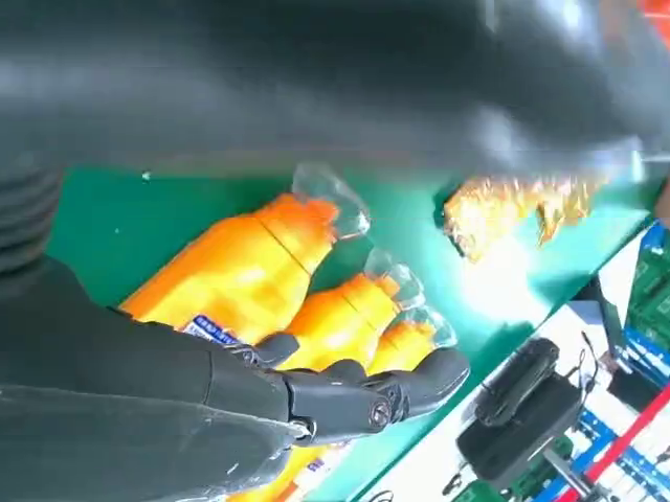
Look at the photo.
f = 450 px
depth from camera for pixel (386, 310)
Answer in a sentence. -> The z-distance from the camera to pixel (386, 310) is 37.4 centimeters.
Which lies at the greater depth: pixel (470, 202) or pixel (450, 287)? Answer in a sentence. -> Comparing pixel (450, 287) and pixel (470, 202), the more distant object is pixel (450, 287).
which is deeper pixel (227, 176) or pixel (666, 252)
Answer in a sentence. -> Measured from the camera, the farther of pixel (227, 176) and pixel (666, 252) is pixel (666, 252).
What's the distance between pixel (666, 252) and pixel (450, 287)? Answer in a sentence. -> Taking depth into account, pixel (666, 252) and pixel (450, 287) are 267.9 centimeters apart.
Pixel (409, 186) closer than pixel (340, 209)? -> no
